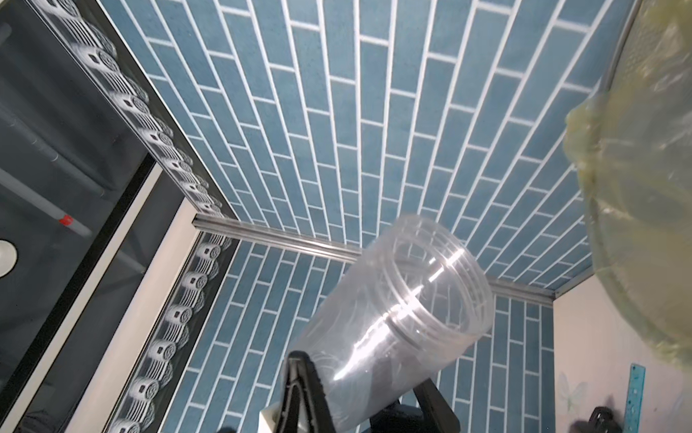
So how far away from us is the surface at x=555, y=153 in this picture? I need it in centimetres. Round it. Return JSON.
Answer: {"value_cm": 46}
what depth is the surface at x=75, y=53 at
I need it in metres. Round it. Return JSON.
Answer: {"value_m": 0.59}
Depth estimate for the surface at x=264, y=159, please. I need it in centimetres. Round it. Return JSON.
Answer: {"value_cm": 68}
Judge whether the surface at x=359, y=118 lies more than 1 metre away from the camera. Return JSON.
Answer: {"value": false}
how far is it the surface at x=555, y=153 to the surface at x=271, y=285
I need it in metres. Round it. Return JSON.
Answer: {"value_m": 0.68}
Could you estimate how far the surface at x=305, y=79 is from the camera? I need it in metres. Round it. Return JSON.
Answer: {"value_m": 0.50}
